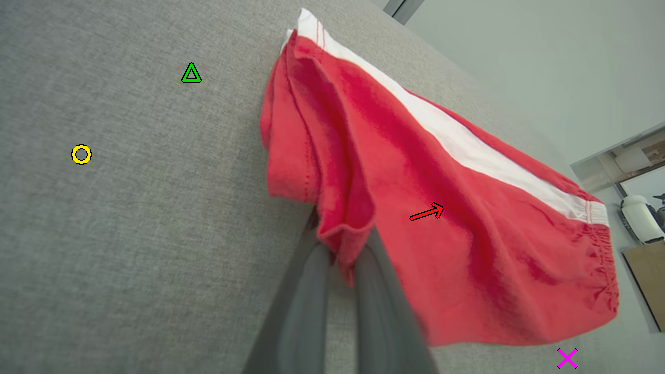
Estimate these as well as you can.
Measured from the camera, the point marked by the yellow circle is 0.094 meters away.
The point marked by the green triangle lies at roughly 0.131 meters from the camera.
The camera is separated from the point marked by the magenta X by 0.218 meters.
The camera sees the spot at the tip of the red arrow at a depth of 0.156 meters.
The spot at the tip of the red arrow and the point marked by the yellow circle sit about 0.179 meters from each other.
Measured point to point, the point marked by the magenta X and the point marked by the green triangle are 0.377 meters apart.
